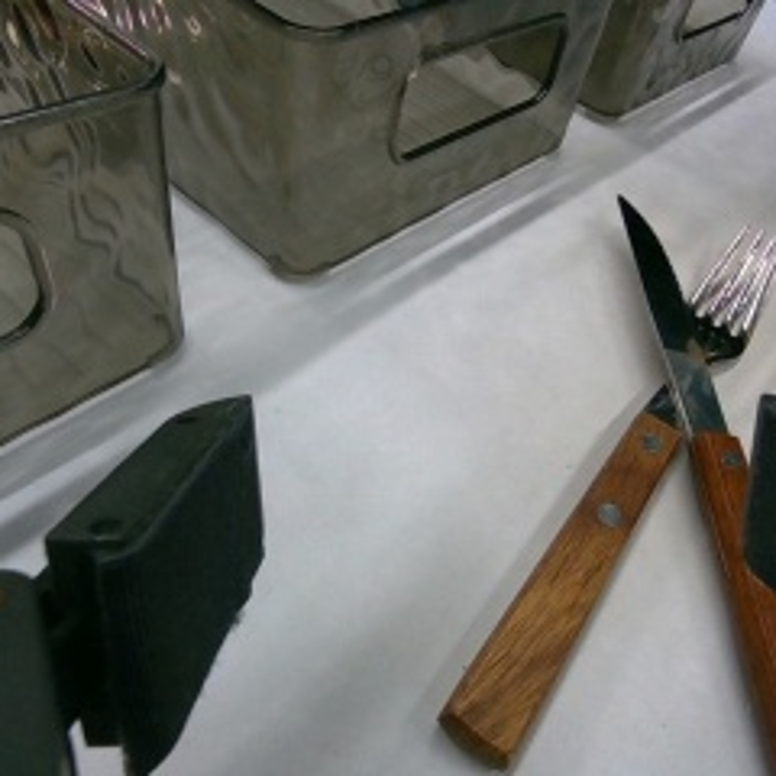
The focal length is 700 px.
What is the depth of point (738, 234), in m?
0.28
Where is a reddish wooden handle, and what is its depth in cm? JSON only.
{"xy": [499, 696], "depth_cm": 13.8}
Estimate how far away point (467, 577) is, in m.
0.16
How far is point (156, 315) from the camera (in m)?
0.17
